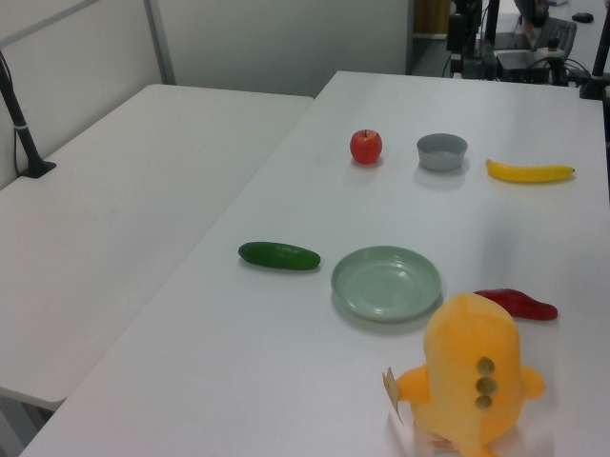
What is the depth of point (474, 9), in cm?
100.8
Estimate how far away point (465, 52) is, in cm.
108.8
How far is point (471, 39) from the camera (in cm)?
107.0
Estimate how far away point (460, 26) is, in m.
0.955
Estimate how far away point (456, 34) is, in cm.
96.5
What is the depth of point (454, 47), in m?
0.978
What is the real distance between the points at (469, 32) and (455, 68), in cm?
6.1
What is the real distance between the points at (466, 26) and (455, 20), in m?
0.044
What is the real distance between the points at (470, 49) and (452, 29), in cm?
13.4
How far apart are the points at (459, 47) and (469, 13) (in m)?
0.064
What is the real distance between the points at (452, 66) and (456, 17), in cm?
8.7
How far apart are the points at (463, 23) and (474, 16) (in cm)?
4.8
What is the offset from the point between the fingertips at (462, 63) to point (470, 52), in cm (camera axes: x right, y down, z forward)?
2.1, -2.7, 2.6
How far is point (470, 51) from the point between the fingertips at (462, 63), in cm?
4.4
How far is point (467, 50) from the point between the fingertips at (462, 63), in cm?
4.4
